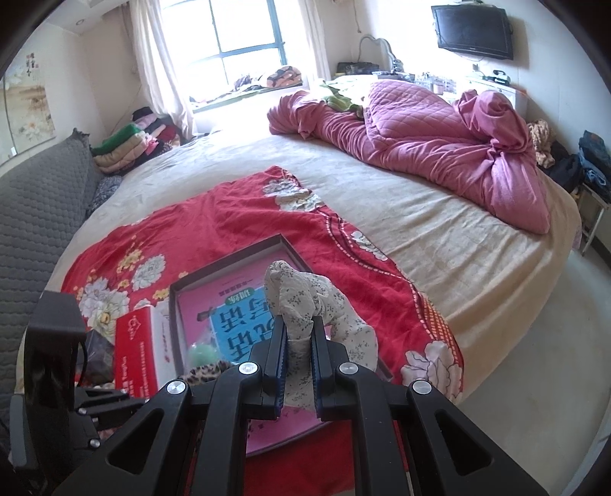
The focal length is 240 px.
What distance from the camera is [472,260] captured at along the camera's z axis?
334 millimetres

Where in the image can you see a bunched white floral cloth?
[306,298]

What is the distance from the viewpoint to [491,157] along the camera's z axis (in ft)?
1.439

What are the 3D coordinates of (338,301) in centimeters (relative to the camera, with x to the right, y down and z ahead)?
(2.3, 2.4, 13.9)

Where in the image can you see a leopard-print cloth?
(206, 372)

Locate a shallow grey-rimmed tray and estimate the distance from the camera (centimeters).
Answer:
(229, 260), 40.1 centimeters

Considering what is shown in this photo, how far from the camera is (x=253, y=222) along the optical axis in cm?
49.1

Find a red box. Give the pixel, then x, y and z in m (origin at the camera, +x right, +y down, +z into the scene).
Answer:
(136,351), at (-0.200, 0.110, 0.220)

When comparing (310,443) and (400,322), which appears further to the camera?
(400,322)

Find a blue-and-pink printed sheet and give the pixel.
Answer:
(237,324)

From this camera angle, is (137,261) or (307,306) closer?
(307,306)

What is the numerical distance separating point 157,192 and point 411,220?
94.7 cm

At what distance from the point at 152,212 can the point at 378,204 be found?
0.670 metres

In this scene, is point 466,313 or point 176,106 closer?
point 466,313

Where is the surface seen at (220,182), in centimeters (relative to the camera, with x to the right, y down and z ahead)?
(-27.4, -27.1, 74.4)

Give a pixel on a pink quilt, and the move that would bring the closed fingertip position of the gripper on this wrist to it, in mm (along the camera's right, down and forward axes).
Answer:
(439, 153), offset (356, -315, 355)

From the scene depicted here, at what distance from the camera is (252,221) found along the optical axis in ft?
1.623

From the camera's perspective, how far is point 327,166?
0.691m

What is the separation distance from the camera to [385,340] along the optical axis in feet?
0.878

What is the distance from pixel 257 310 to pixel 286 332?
0.243m

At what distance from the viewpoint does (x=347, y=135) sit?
2.348ft

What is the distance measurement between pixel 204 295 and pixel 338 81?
152.0cm

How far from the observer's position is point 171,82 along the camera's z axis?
1683 mm
